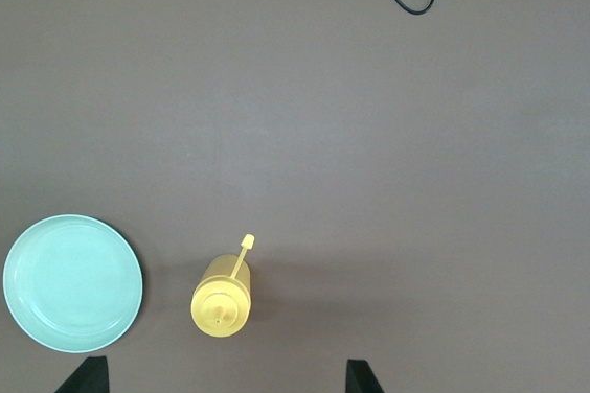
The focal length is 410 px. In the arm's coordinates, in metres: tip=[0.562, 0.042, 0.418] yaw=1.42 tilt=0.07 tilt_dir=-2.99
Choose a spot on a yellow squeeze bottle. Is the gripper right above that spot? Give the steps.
Yellow squeeze bottle: at (221, 298)
Spot straight below the gripper: (253, 248)
Offset right in the picture ≈ -0.031 m
Offset up in the picture ≈ -0.032 m
Picture right, in the arm's axes = (cos(yaw), sin(yaw)) = (cos(1.42), sin(1.42)) = (0.150, 0.989)
Picture up, in the arm's axes = (-sin(yaw), cos(yaw)) = (-0.989, 0.150)
Move = offset right · picture right + offset up · picture up = -0.031 · (0.150, 0.989) + (-0.032) · (-0.989, 0.150) = (0.027, -0.035) m
Goal = tip + move = (0.562, 0.042) + (0.027, -0.035) = (0.589, 0.007) m
Distance to move = √(0.027² + (-0.035)²) = 0.044 m
Lined up (within 0.02 m)? 0.044 ≥ 0.02, so no
